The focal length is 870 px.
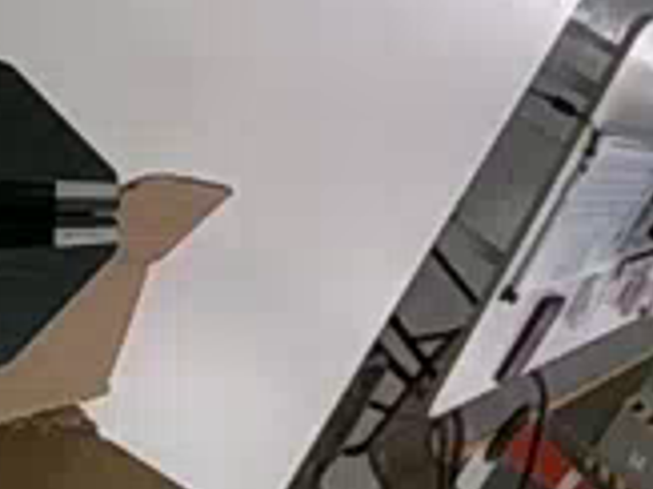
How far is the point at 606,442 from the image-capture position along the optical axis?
26.029 feet

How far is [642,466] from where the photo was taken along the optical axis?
25.301 feet

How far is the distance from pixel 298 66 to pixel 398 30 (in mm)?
63

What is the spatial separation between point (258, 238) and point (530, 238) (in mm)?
660

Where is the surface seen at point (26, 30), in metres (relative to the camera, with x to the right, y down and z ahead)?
(-0.097, -0.071, 0.302)

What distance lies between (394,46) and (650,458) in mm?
8100

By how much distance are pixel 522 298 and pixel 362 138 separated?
2.436 feet

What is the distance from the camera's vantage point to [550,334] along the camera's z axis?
1.36 metres

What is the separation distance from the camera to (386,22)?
1.372 ft

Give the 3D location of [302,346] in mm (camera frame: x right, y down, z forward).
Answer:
(-12, 63, 553)

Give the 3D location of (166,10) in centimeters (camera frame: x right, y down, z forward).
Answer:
(-5.8, -8.7, 33.2)

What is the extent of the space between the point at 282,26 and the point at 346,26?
0.04 m

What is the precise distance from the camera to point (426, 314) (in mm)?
2829

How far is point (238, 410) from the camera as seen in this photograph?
1.801ft

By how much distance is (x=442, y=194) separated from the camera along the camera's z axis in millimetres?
554

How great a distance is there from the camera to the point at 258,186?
43.2cm

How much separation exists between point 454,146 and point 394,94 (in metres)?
0.09

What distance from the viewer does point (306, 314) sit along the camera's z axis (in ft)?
1.75
